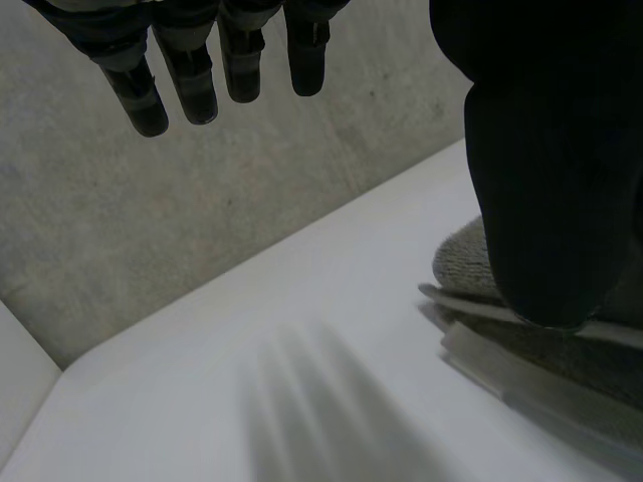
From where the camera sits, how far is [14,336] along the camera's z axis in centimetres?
55.0

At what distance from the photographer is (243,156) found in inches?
25.30

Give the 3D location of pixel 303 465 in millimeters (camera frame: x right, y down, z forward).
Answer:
(-11, 130, 231)

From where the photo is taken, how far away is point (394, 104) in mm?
709

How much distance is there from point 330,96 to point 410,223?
30.0 cm

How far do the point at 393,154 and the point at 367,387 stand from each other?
0.542 meters

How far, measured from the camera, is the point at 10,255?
56.8cm

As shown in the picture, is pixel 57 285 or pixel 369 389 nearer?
pixel 369 389

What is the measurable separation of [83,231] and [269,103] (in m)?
0.348

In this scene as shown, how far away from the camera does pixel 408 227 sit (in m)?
0.484

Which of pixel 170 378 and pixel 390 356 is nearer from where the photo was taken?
pixel 390 356

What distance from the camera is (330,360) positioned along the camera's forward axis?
31.1 cm

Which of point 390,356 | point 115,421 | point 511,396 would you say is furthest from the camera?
point 115,421

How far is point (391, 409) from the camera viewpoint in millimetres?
239

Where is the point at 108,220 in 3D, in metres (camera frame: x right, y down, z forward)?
(-0.328, -0.037, 0.599)

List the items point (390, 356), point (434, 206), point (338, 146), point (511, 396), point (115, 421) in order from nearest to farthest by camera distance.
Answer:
point (511, 396) → point (390, 356) → point (115, 421) → point (434, 206) → point (338, 146)

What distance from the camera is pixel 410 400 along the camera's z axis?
23.8 centimetres

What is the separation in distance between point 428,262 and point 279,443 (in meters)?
0.214

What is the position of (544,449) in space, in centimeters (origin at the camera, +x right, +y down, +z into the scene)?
(10.1, 9.4, 17.8)

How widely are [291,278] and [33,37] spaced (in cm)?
47.1

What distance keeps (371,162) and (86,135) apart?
45.5cm

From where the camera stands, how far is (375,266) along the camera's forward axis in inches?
16.79

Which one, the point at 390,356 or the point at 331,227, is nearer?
the point at 390,356
